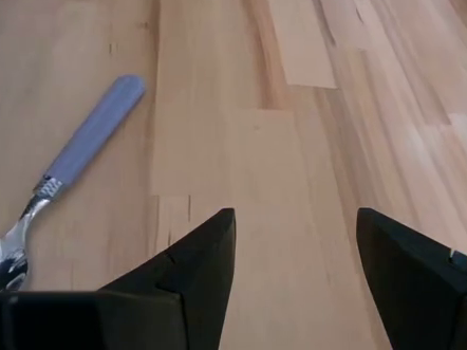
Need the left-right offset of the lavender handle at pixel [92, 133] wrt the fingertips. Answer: 11.0 cm left
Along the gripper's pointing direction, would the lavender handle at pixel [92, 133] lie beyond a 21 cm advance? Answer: No
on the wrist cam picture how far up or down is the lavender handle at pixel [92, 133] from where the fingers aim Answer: 0.3 cm up
